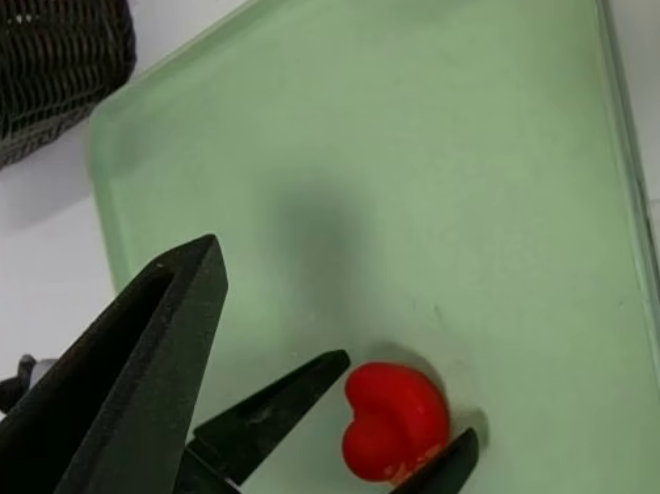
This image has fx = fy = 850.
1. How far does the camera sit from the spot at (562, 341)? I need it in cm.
29.6 cm.
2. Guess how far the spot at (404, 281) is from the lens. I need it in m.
0.358 m.
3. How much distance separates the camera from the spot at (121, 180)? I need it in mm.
555 mm.
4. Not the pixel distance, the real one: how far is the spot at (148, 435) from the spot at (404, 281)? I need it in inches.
10.4 in.
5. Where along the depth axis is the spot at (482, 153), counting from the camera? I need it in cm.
31.6 cm.
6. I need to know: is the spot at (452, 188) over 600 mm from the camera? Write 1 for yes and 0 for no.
0
